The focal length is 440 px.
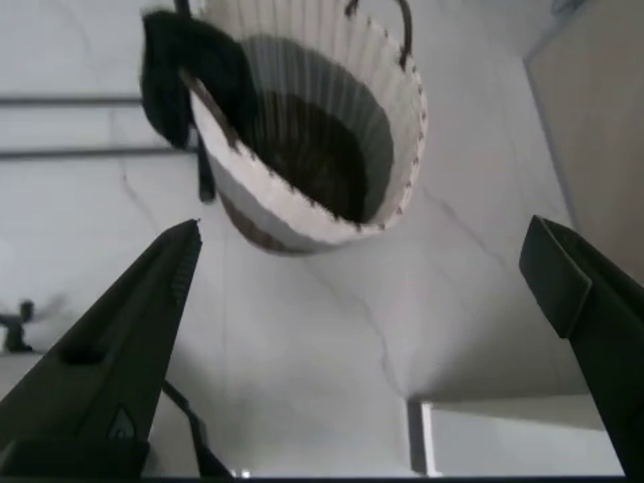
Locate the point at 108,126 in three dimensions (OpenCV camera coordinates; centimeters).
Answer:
(-52.4, -28.0, 106.6)

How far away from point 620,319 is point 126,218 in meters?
1.030

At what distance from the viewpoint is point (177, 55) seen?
59.0cm

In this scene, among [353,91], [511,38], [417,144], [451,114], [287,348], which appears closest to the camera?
[417,144]

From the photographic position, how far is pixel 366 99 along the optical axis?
2.788 feet

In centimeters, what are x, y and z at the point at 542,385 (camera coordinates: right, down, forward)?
(54.7, 35.8, 106.3)

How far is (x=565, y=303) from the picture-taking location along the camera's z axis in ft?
0.544

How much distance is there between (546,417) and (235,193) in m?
0.639

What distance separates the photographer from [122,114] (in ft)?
3.549

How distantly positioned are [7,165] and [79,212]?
0.653 feet

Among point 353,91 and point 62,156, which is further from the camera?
point 62,156

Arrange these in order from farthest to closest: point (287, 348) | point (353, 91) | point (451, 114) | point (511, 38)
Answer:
point (511, 38) → point (451, 114) → point (287, 348) → point (353, 91)

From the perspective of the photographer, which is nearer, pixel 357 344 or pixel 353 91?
pixel 353 91

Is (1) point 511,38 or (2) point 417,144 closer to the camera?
(2) point 417,144

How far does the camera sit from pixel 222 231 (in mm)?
1037

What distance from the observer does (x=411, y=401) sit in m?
0.997

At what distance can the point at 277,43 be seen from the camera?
2.882 feet

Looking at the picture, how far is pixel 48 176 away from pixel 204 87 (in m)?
0.610

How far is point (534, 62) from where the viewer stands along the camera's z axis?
1340mm

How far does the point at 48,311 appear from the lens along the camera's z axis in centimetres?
92.0

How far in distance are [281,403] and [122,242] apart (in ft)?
1.662

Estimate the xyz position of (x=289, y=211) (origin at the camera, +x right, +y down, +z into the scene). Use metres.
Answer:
(-0.052, -0.047, 0.681)

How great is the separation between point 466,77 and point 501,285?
644mm
